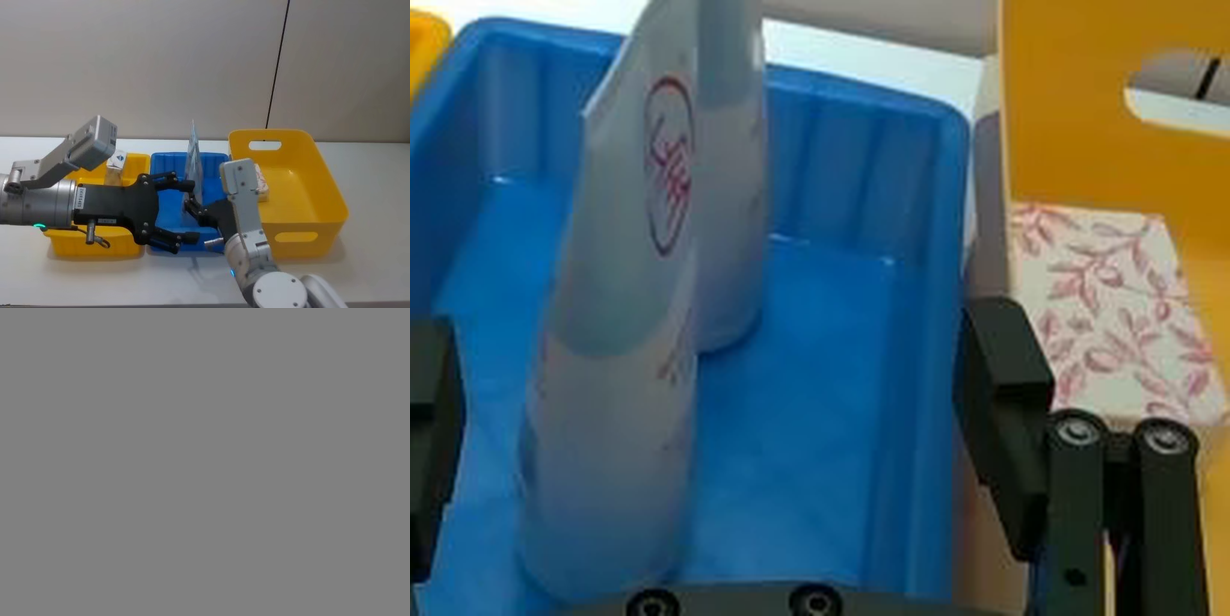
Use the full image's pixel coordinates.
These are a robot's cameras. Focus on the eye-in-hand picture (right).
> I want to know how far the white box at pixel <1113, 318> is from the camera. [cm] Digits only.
39.9
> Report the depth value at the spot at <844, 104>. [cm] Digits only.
40.1
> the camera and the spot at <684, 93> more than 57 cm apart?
no
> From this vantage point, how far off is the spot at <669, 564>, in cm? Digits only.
32.0
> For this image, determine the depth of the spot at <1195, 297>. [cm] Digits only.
46.8
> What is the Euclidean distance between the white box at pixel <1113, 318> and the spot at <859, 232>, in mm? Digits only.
95
